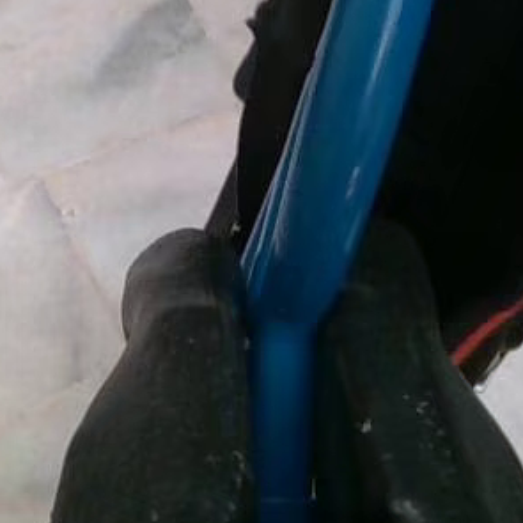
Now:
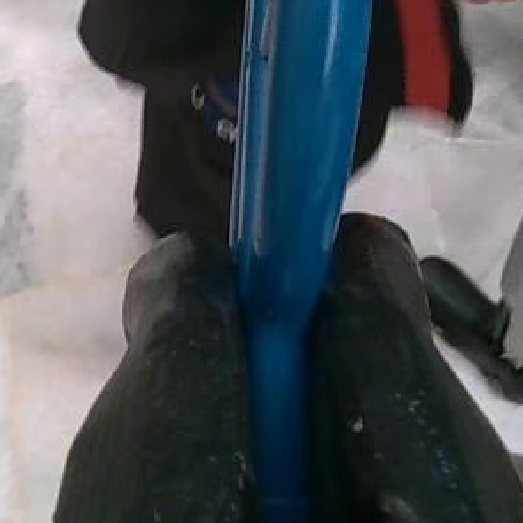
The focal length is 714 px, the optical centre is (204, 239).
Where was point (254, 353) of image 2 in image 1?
on the gripper
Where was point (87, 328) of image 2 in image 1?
[14, 478]
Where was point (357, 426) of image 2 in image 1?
on the gripper
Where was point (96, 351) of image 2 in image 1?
[28, 502]
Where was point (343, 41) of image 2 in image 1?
on the gripper
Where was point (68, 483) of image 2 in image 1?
on the gripper
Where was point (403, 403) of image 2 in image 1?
on the gripper
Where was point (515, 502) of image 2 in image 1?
on the gripper
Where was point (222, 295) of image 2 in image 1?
on the gripper
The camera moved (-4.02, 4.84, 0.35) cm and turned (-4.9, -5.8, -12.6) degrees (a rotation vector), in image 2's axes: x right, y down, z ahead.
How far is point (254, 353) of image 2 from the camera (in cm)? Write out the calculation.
Match in image 1: it moves with the camera, so can't triangulate
Depth by eye ~ 7.3 cm
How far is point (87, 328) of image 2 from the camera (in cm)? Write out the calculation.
Match in image 1: (14, 478)
Lens distortion: small
Corrected for the turn = (14, 478) rotated by (4.9, 5.8, 12.6) degrees = (54, 371)
Shift in y = 371 - 328 = 43 px
Pixels from centre = 371 - 239 = 132 px
Depth = (focal length * move down - pixels from centre * move ahead) / shift = (714 * 4.84 - 132 * 0.35) / 43 = (3455.76 - 46.2) / 43 = 3409.56 / 43 = 79.3 cm
